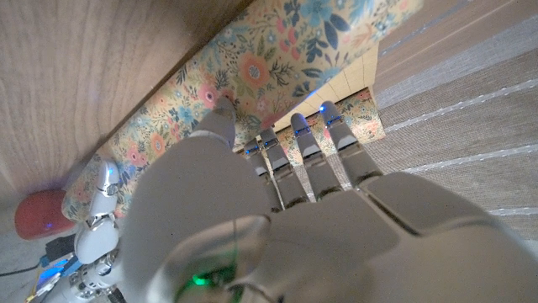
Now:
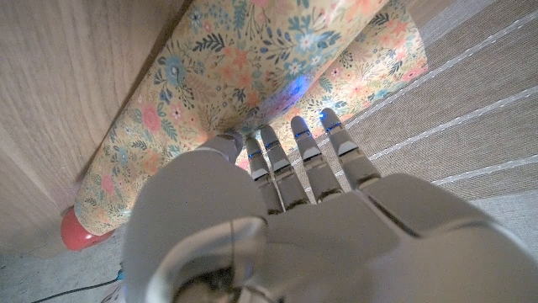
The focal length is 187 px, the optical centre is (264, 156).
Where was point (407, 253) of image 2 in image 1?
on the gripper
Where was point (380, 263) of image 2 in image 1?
on the gripper
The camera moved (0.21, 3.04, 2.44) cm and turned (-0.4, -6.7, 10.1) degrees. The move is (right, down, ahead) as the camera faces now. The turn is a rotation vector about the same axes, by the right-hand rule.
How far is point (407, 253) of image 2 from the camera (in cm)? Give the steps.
Match in image 1: it moves with the camera, so can't triangulate
Estimated depth ≈ 4.9 cm
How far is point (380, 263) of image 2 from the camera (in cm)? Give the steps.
Match in image 1: it moves with the camera, so can't triangulate
Estimated depth ≈ 4.9 cm
